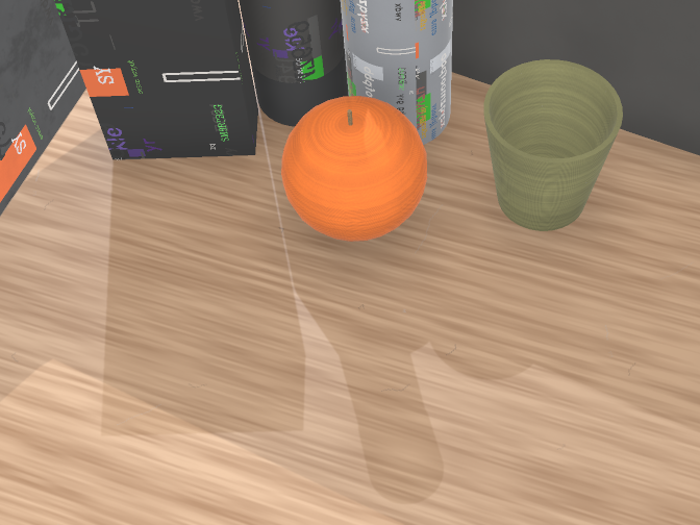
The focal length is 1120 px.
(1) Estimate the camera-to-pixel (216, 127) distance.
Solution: 67.8 cm
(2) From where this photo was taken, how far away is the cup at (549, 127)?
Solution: 65.8 cm
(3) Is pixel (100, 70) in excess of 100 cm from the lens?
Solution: no
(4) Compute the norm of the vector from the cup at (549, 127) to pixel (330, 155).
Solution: 14.2 cm
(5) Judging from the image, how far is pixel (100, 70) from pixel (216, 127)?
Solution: 7.8 cm
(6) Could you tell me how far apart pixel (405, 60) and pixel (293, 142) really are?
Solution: 7.8 cm
